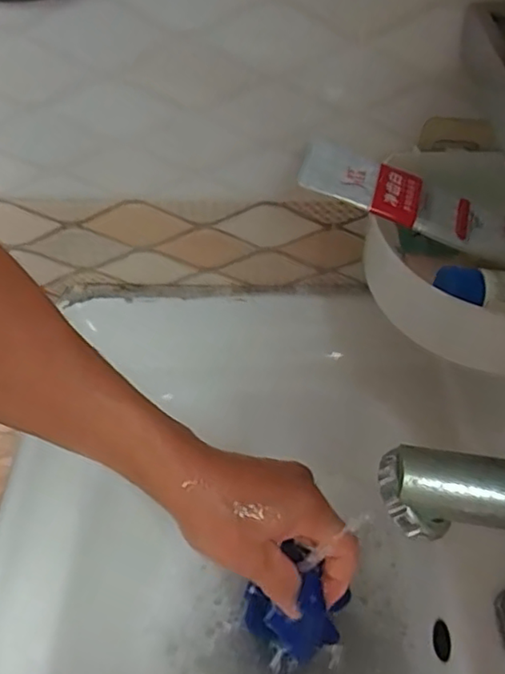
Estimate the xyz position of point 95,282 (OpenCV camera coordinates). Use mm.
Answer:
(-155, -56, 605)

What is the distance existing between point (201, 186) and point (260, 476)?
256 millimetres

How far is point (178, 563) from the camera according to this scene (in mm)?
563

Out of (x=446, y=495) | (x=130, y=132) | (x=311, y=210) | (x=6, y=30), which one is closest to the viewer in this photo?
(x=446, y=495)

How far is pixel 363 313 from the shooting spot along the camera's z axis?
61.4 cm

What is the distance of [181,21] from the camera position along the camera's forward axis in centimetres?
39.4

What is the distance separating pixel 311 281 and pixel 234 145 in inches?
7.26

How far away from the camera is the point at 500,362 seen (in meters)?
0.405

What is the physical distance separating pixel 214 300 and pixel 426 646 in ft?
1.165

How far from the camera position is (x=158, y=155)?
48.6 centimetres

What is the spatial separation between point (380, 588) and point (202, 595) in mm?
156

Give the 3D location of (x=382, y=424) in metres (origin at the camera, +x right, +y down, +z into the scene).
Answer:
(0.125, 0.083, 0.581)

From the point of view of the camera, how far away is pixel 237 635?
0.541 meters

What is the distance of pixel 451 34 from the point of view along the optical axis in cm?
39.3

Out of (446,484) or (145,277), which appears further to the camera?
(145,277)

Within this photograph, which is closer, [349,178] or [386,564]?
[349,178]

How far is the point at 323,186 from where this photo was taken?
421 mm

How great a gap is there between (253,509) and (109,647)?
0.796 feet

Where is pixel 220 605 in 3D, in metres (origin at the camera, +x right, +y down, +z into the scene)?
(-0.027, 0.231, 0.551)

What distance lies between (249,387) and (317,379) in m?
0.068

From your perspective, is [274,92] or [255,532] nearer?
[255,532]

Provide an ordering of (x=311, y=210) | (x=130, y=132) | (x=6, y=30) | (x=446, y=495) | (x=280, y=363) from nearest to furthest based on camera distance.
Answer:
(x=446, y=495), (x=6, y=30), (x=130, y=132), (x=311, y=210), (x=280, y=363)

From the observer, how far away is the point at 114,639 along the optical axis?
52.7cm
